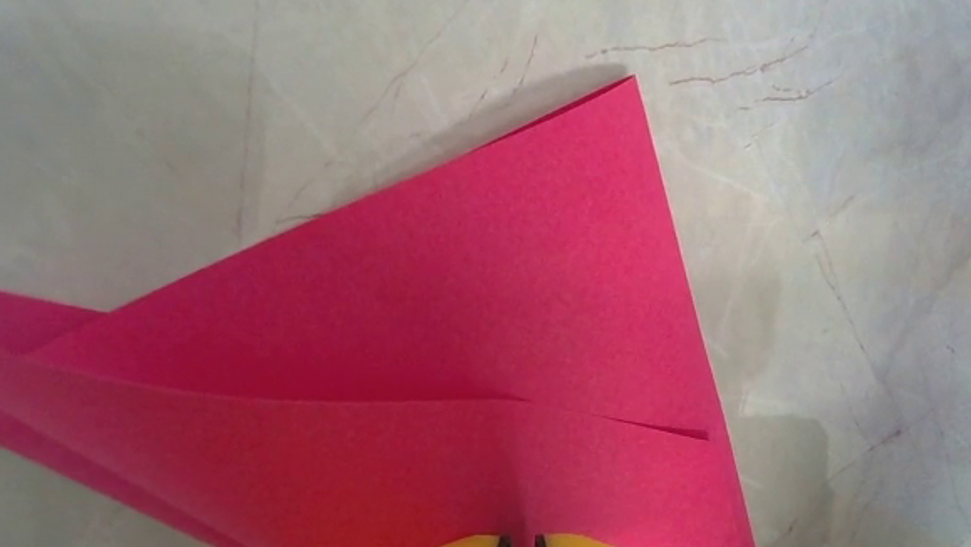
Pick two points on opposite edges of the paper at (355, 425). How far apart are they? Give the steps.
Real span ≈ 8.0 cm
Edges: (106, 492), (697, 335)
Apparent span = sqrt((697 - 106)^2 + (492 - 335)^2) = 611 px
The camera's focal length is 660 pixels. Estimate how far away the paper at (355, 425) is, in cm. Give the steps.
Distance = focal length * real span / apparent span = 660 * 8.0 / 611 = 8.6 cm
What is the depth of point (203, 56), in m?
0.063
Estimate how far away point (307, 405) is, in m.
0.073
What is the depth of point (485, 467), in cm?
8.6
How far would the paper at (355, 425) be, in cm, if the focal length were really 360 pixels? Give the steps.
Distance = focal length * real span / apparent span = 360 * 8.0 / 611 = 4.7 cm
